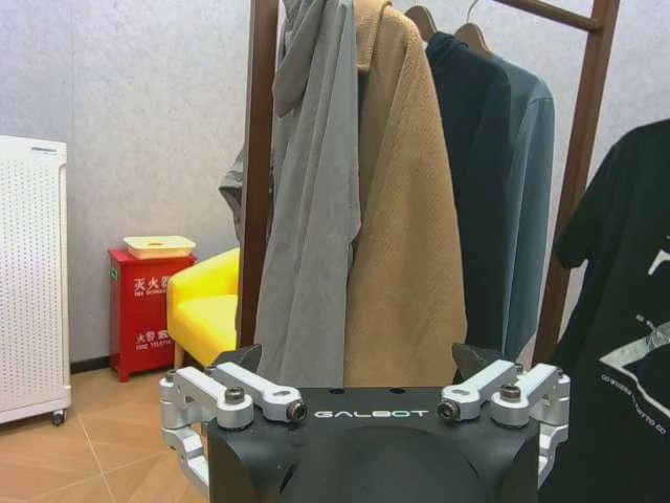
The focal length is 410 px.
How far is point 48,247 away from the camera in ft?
4.040

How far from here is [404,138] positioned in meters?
0.448

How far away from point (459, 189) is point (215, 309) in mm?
1231

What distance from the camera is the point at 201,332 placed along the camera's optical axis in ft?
4.809

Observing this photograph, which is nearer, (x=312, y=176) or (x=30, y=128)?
(x=312, y=176)

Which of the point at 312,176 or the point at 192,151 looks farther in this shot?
the point at 192,151

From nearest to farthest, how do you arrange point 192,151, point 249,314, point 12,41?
point 249,314, point 12,41, point 192,151

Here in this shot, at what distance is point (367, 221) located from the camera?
461mm

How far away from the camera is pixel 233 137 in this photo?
1802mm

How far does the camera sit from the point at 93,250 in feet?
5.228

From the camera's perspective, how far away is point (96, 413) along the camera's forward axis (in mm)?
1431

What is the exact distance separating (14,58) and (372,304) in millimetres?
1580

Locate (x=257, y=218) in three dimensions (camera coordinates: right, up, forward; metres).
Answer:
(-0.121, 0.058, 0.623)

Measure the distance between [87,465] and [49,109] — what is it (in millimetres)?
1181

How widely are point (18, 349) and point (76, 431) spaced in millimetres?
325

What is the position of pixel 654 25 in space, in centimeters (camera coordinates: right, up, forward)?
(111.2, 80.9, 143.2)

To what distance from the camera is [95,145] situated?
4.993 ft

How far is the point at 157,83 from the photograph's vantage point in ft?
5.226

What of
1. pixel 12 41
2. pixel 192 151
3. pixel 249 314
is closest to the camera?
pixel 249 314

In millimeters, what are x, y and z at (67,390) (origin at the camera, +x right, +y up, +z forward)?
(-899, -445, 1356)

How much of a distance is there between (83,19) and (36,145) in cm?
57.1

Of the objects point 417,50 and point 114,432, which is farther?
point 114,432

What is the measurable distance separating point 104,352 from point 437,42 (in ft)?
5.645
